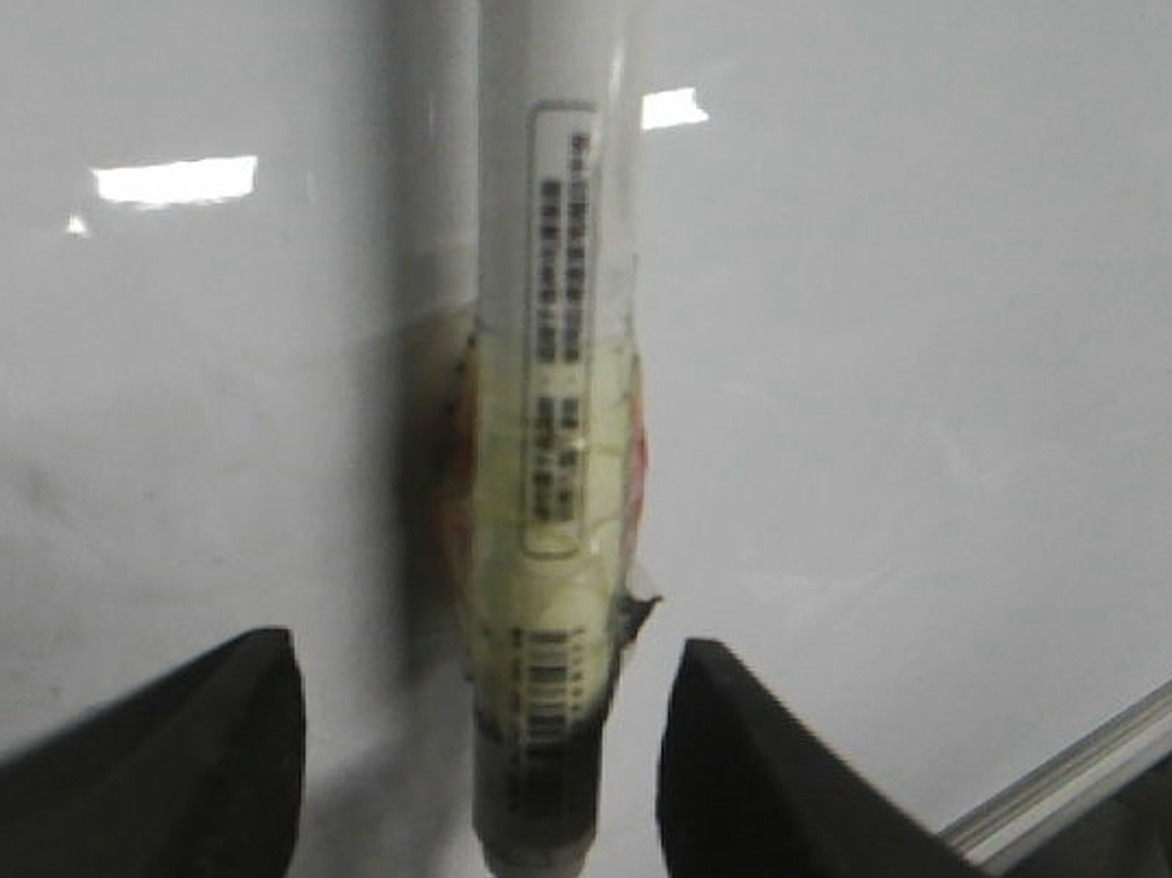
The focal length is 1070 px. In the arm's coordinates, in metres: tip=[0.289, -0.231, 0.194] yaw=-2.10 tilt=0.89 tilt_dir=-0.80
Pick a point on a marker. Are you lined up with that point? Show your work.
Marker: at (551, 475)
Going straight down, the gripper lands at: (482, 712)
Error right in the image: about -0.006 m (measured parallel to the ground, though from here the point appears right of the landing spot)
Error up in the image: about 0.014 m
Image right, in the arm's axes = (cos(yaw), sin(yaw)) = (cos(-2.10), sin(-2.10)) = (-0.505, -0.863)
Image up, in the arm's axes = (-sin(yaw), cos(yaw)) = (0.863, -0.505)
Move = error right * image right + error up * image up = -0.006 * (-0.505, -0.863) + 0.014 * (0.863, -0.505) = (0.015, -0.002) m
Target = tip + move = (0.289, -0.231) + (0.015, -0.002) = (0.304, -0.233) m
Length of the move = sqrt(0.015^2 + (-0.002)^2) = 0.015 m
Lined up (within 0.02 m)? 0.015 < 0.02, so yes
